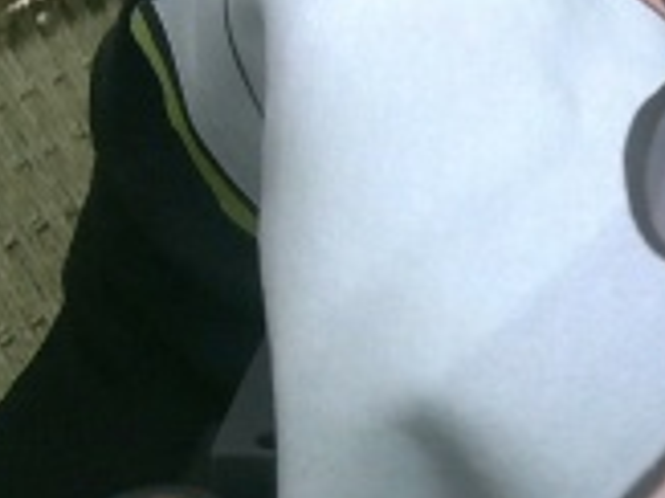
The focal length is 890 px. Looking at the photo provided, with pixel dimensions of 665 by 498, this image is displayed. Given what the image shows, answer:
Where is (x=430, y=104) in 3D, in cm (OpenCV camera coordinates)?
(0.8, -1.2, 7.2)

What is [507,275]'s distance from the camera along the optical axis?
0.213 feet

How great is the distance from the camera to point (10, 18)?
0.34 m

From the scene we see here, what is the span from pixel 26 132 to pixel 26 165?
0.043ft

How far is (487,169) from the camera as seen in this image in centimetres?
6.8

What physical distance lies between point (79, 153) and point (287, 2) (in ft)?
0.79

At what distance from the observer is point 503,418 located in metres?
0.06

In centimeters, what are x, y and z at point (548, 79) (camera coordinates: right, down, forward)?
(1.7, -1.4, 7.1)

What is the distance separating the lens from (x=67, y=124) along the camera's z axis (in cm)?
31.4

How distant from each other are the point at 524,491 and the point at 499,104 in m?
0.03

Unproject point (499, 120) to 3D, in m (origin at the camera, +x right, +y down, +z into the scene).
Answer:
(0.013, -0.010, 0.070)

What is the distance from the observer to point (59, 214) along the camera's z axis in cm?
29.6

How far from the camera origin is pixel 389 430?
0.07 m

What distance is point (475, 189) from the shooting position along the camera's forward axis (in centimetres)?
6.8

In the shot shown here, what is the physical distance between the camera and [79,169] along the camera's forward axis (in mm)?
305
